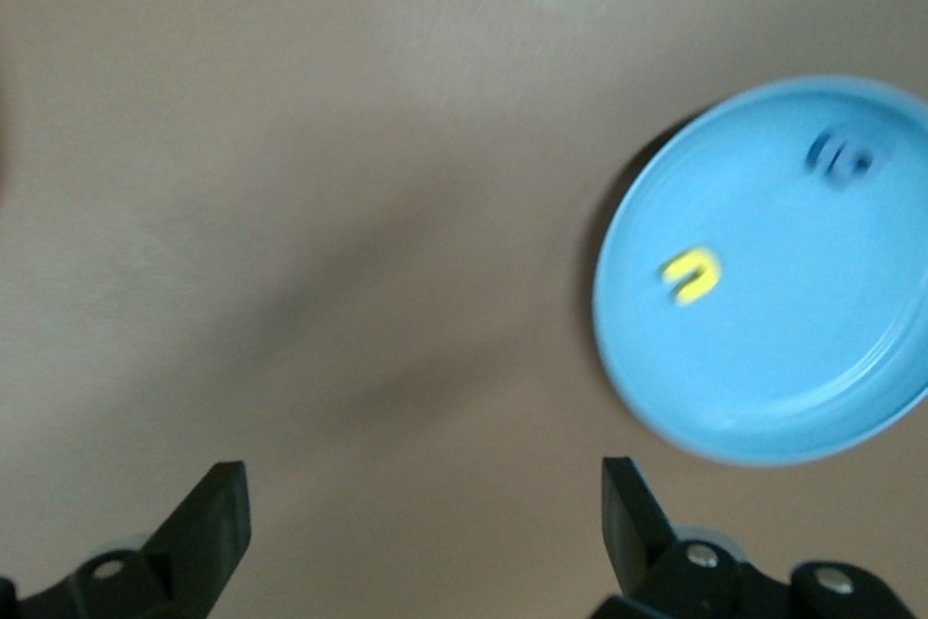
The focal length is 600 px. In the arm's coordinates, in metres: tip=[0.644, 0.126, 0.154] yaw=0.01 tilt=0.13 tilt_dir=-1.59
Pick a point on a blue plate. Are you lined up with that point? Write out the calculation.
Blue plate: at (778, 284)
Where the gripper would land: (443, 290)
Gap right in the image ≈ 0.178 m
Gap up in the image ≈ 0.001 m
Image right, in the arm's axes = (cos(yaw), sin(yaw)) = (cos(0.01), sin(0.01)) = (1.000, 0.010)
Image up, in the arm's axes = (-sin(yaw), cos(yaw)) = (-0.010, 1.000)
Move = gap right × image right + gap up × image up = 0.178 × (1.000, 0.010) + 0.001 × (-0.010, 1.000) = (0.178, 0.003) m
Target = tip + move = (0.644, 0.126) + (0.178, 0.003) = (0.822, 0.129) m
Distance to move = √(0.178² + 0.003²) = 0.178 m
Lined up (within 0.02 m)? 0.178 ≥ 0.02, so no
